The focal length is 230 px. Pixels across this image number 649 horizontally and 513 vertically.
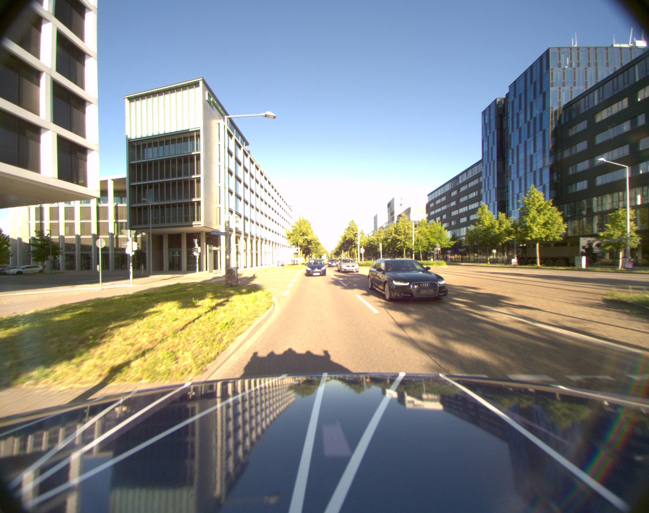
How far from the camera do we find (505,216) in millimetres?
39563

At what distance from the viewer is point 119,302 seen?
9.85 meters

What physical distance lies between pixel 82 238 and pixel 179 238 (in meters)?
22.8

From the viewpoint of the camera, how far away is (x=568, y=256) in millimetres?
29459

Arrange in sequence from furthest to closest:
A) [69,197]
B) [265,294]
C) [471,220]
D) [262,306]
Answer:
1. [471,220]
2. [69,197]
3. [265,294]
4. [262,306]

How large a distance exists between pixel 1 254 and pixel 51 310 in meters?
57.0

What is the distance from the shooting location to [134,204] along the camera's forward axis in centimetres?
3636

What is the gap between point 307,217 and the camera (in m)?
51.8

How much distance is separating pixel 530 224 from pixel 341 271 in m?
26.8

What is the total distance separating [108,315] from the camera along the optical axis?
721cm

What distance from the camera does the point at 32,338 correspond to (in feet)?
17.1

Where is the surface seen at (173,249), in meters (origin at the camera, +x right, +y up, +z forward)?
(-28.08, 1.76, 42.07)

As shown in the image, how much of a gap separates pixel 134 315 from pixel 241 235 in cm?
4028

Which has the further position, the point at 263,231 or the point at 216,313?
the point at 263,231

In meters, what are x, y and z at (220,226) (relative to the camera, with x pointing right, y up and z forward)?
(-17.34, 5.44, 37.53)

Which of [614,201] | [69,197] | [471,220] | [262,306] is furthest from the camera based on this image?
[471,220]

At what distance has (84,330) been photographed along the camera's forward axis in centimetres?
572

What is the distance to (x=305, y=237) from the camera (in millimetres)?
49631

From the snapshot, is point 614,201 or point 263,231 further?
point 263,231

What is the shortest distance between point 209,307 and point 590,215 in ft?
182

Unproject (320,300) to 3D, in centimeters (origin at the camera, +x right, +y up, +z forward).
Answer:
(-22, -169, 934)

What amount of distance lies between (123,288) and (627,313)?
77.6 feet

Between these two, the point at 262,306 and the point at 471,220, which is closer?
the point at 262,306
